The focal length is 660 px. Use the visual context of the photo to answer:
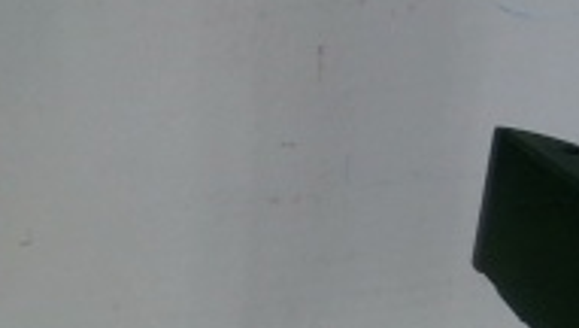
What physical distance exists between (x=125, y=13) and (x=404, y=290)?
19.2cm

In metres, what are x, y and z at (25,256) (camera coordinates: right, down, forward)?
(-0.125, 0.044, 0.299)

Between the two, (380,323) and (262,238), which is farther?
(380,323)

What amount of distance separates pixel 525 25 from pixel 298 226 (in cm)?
13.6

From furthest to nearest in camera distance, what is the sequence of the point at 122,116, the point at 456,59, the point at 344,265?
the point at 344,265
the point at 456,59
the point at 122,116

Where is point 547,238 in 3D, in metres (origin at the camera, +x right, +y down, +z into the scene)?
(0.034, 0.010, 0.096)

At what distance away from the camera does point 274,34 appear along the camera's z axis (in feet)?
0.95

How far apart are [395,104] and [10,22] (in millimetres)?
176

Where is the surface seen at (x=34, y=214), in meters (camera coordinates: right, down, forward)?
(-0.118, 0.024, 0.294)

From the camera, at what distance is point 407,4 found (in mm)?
299

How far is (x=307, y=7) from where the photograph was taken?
0.29 m

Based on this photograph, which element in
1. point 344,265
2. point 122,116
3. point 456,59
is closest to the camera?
point 122,116

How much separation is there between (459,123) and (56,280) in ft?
0.67

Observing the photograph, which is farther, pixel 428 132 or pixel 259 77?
pixel 428 132

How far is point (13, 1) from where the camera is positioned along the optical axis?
0.859ft

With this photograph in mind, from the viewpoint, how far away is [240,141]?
11.92 inches

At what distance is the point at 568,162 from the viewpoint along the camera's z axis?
0.312 feet

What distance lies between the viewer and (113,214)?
30.2 cm

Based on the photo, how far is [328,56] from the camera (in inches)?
11.77

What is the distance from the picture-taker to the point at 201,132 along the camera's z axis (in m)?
0.30

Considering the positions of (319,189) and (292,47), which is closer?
(292,47)

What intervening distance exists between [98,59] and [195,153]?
0.06 m

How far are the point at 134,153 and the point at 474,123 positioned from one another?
158 mm
